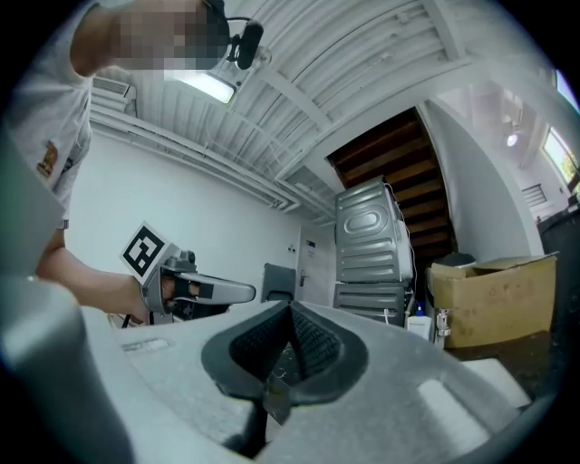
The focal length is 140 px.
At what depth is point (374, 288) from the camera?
78.3 centimetres

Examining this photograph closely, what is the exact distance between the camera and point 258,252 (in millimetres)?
2297

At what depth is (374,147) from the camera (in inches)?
56.03

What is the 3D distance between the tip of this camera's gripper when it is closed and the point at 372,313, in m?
0.956

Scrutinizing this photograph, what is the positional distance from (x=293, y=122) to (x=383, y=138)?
115.1cm

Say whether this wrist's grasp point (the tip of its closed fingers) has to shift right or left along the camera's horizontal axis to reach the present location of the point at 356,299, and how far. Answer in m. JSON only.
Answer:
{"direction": "right", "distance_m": 0.468}

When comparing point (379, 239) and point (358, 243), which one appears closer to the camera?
point (379, 239)

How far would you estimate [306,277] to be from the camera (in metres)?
2.812

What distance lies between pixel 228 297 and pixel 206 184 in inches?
95.91

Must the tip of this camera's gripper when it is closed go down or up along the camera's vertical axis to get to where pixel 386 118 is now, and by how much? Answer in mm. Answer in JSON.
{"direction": "up", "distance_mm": 1259}

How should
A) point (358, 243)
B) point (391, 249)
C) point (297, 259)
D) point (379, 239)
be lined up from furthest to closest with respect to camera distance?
point (297, 259) → point (358, 243) → point (379, 239) → point (391, 249)

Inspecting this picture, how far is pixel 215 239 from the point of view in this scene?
1903 mm

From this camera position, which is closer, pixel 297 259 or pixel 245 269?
pixel 245 269

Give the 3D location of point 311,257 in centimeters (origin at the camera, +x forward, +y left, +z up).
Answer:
(305.5, -46.1, -63.4)

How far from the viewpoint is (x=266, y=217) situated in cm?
260.5

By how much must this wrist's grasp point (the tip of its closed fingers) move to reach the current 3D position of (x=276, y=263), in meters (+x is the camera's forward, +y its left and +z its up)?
(2.355, 0.253, -0.558)

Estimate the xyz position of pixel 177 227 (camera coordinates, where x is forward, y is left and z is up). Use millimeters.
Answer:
(1602, 1602, 42)

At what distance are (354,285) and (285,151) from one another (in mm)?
1984

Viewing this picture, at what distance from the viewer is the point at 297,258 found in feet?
9.167

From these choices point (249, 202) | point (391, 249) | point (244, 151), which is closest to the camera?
point (391, 249)

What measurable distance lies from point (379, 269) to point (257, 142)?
2.164m

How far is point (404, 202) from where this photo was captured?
1622 millimetres

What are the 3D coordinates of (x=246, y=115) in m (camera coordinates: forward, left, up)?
(1.424, 0.584, 1.488)

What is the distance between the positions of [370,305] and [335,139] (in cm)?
171.1

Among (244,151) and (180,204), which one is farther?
(244,151)

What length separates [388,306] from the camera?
674mm

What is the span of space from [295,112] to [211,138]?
134.4 centimetres
